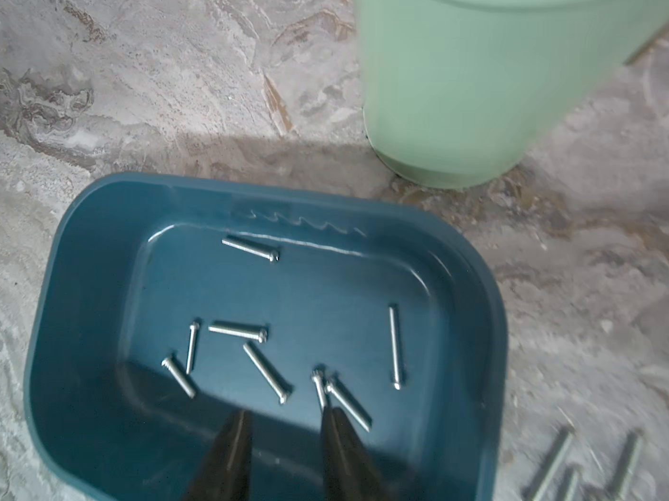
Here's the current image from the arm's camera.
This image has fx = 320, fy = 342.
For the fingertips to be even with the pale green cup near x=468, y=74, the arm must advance 5 cm.
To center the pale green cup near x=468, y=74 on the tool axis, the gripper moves 6 cm right and 9 cm up.
